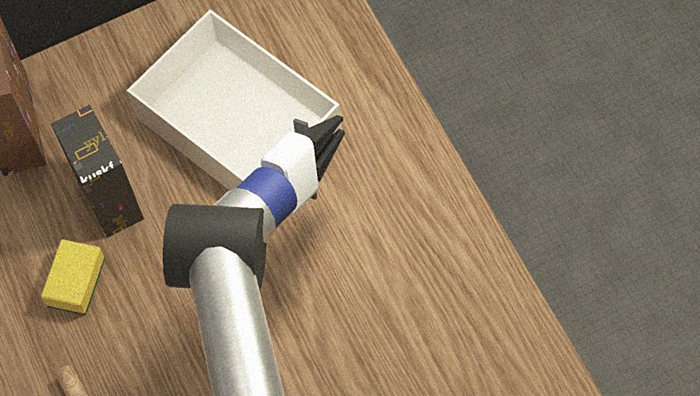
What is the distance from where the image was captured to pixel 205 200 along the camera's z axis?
2348 mm

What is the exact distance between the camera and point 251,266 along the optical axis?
6.275 feet

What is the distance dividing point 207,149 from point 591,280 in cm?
101.5

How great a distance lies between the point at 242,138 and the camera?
7.825ft

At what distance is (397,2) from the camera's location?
340.9 cm

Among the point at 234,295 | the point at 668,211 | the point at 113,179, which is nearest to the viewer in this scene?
the point at 234,295

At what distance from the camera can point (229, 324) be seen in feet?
6.02

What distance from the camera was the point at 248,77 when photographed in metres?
2.43

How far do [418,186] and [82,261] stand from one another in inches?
18.99

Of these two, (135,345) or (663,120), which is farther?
(663,120)

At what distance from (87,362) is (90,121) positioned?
329mm

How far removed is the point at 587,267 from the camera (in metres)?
3.13

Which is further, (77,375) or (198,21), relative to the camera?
(198,21)

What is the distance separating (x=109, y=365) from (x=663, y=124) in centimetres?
142.7

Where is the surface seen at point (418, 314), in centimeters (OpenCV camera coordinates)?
(9.4, 15.9, 225.4)

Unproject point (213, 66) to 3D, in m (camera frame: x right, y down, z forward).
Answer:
(-0.202, -0.195, 2.440)

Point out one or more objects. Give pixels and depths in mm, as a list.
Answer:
- box (98, 171): 2179 mm

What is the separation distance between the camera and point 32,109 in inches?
94.56
